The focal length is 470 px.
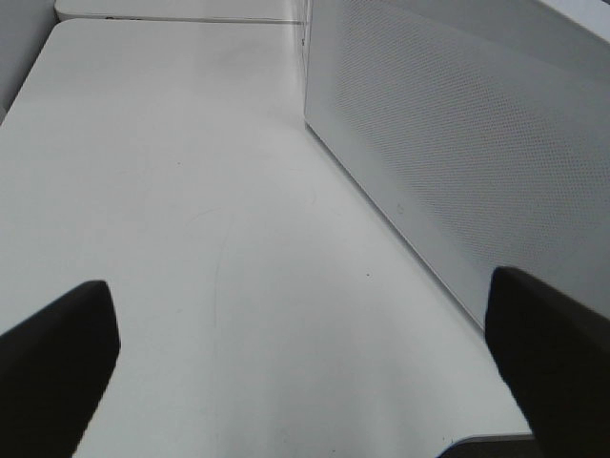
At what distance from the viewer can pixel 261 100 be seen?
0.60 m

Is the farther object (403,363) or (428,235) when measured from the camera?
(428,235)

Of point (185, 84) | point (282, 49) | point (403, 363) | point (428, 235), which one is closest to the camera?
point (403, 363)

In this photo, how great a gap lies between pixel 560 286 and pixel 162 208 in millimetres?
352

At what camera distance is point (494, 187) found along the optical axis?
324 millimetres

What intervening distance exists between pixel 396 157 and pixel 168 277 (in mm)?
229

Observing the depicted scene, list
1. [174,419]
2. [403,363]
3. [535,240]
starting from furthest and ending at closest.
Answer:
[403,363]
[174,419]
[535,240]

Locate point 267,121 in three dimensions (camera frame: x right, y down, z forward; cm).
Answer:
(-4.3, -10.5, 56.9)

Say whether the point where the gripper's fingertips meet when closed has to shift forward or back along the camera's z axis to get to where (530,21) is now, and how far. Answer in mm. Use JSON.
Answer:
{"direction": "forward", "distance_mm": 137}

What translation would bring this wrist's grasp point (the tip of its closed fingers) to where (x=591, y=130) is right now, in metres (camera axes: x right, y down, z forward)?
(0.150, -0.072, 0.127)

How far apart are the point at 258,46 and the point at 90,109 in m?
0.25

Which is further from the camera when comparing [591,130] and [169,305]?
[169,305]

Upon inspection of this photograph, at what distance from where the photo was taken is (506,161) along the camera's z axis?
30.7 cm

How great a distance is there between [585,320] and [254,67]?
0.61 metres

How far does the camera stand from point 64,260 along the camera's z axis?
1.402 feet

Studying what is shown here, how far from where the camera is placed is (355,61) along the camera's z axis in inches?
16.69

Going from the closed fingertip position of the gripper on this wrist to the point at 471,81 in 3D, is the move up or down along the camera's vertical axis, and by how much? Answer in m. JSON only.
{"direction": "up", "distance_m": 0.115}

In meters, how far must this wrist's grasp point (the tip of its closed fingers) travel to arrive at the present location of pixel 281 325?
0.28

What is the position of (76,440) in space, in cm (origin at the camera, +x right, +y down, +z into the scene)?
(-4.9, 5.0, 10.2)

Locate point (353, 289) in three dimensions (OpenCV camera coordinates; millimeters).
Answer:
(44, 72, 418)

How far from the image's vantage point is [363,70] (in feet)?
1.37

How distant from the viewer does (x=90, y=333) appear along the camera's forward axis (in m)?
0.11

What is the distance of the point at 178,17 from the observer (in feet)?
2.38

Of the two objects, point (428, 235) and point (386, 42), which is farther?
point (428, 235)

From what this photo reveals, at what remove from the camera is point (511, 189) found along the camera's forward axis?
12.25 inches

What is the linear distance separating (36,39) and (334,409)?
65.1cm

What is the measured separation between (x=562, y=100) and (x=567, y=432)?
0.698 ft
